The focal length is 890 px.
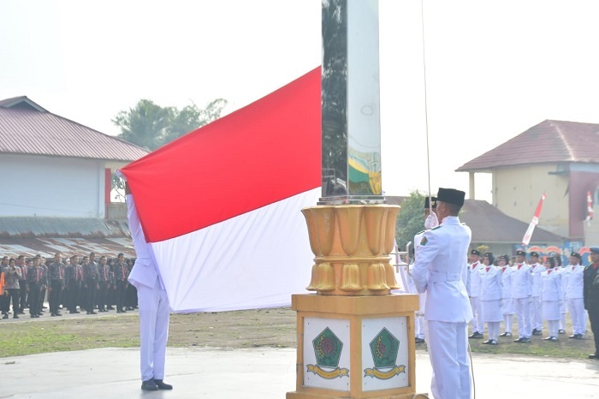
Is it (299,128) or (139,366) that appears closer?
(299,128)

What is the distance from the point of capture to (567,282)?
18906 mm

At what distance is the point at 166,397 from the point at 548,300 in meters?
11.8

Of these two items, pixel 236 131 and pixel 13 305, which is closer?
pixel 236 131

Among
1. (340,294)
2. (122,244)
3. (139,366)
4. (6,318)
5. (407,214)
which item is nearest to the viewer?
(340,294)

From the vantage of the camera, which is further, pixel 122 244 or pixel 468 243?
pixel 122 244

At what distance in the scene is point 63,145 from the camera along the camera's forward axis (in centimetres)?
3678

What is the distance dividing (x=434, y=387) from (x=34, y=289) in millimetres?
20117

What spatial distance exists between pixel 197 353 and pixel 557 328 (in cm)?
820

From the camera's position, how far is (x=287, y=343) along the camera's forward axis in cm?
1467

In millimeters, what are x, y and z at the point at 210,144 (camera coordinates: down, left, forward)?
(-502, 805, 8125)

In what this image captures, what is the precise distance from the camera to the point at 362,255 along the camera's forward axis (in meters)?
6.16

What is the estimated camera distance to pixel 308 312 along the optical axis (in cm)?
630

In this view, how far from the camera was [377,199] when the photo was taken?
6352 millimetres

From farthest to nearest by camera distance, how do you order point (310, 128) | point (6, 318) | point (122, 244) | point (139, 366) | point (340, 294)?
point (122, 244), point (6, 318), point (139, 366), point (310, 128), point (340, 294)

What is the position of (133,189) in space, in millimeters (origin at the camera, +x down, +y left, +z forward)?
(-92, 1555, 8391)

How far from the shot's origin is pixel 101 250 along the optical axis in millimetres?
34594

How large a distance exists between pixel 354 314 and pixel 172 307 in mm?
2369

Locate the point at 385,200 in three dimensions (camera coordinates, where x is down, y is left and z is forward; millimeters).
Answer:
(9, -627, 6516)

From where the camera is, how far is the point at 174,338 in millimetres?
16297

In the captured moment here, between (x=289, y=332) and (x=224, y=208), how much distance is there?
32.2ft

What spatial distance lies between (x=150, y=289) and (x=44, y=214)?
95.1 feet

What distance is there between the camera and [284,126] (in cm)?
794
